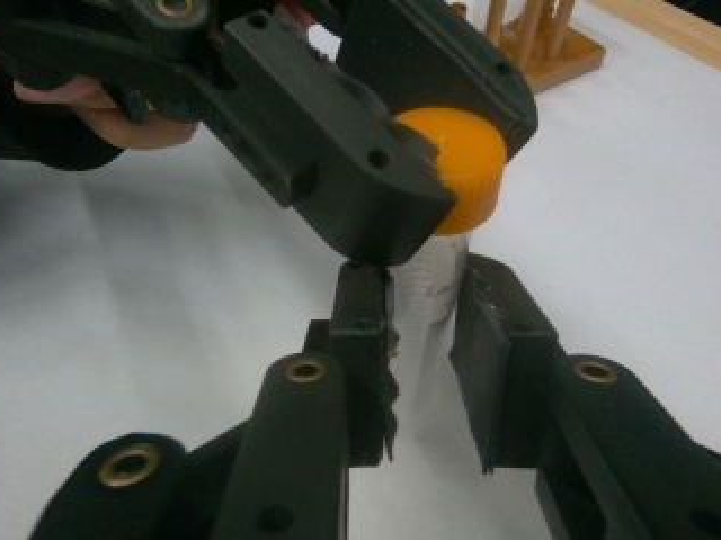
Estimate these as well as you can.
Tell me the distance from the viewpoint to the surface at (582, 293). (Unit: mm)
236 millimeters.
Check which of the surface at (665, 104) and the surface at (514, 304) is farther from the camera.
The surface at (665, 104).
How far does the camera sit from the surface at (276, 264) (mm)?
255 millimeters.
